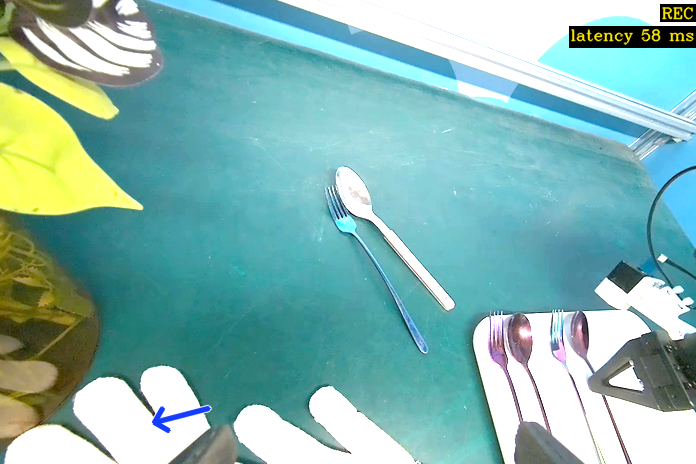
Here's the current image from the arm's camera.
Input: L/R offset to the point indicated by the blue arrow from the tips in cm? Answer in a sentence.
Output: The left/right displacement of the point indicated by the blue arrow relative to the tool tip is 16.2 centimetres left.
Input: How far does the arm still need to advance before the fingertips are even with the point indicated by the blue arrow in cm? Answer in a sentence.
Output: In the gripper's forward direction, the gap from the tips to the point indicated by the blue arrow measures 7.8 centimetres.
